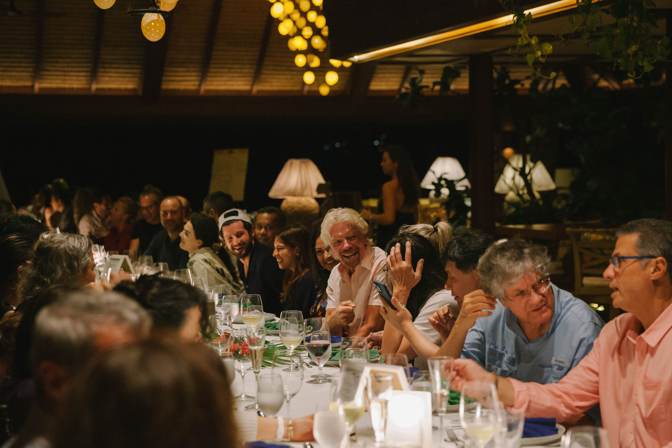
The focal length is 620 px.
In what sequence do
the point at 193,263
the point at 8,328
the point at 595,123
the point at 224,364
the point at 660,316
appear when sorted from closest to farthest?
the point at 224,364 < the point at 660,316 < the point at 8,328 < the point at 193,263 < the point at 595,123

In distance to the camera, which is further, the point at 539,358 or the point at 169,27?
the point at 169,27

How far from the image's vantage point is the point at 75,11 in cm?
880

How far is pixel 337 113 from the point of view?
10.6m

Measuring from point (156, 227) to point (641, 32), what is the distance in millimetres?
5579

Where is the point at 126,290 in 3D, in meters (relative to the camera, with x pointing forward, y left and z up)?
(1.68, 0.57, -0.18)

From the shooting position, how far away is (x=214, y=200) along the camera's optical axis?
20.3ft

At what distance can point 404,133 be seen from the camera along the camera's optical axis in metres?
13.7

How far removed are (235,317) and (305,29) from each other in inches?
139

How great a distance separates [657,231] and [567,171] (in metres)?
8.99

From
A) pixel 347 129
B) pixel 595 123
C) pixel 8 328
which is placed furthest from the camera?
pixel 347 129

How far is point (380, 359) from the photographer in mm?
2373

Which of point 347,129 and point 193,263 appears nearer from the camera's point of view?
point 193,263

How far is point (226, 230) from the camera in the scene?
458 cm

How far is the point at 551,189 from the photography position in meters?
8.26

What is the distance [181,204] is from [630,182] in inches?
222

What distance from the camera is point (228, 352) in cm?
212

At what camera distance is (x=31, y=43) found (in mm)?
8977

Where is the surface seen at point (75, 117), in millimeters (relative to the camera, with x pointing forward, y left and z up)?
(9688, 4064, 1669)

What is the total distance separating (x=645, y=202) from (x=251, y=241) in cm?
505

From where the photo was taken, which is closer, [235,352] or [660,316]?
[660,316]

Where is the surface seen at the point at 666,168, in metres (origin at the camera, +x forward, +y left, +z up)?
(4.16, -2.21, 0.37)

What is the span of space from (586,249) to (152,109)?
6945 mm
